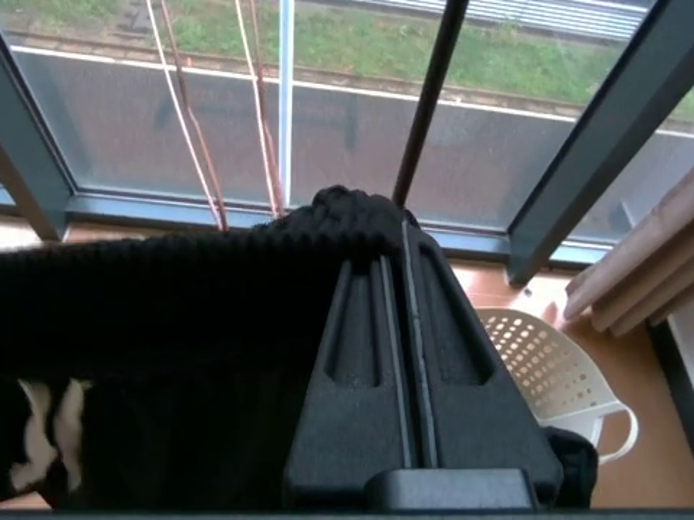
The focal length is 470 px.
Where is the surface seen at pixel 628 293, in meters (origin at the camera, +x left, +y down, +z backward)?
(-0.814, 0.098, -1.329)

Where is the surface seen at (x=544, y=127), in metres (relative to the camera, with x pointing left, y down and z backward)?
(-0.521, -0.349, -1.219)

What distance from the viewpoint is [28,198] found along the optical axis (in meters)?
1.30

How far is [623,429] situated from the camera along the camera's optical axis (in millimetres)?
1188

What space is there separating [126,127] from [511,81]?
1.01 meters

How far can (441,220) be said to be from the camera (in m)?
1.53

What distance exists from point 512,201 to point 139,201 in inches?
45.95

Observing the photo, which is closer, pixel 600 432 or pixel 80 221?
pixel 600 432

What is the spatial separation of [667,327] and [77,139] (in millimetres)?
1856

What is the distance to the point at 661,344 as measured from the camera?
1467 mm

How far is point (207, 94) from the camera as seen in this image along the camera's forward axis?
117.2 cm

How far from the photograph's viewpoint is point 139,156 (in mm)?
1357

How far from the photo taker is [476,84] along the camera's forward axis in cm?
111.6

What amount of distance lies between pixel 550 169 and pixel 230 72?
909 mm

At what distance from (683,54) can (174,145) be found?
1.22 m

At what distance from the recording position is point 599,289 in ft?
4.40

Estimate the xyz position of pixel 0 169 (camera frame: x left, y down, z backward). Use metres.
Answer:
(0.896, -0.234, -1.219)

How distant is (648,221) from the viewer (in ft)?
3.82

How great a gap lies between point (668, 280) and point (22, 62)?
1.76m

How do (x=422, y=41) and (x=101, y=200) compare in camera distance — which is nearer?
(x=422, y=41)
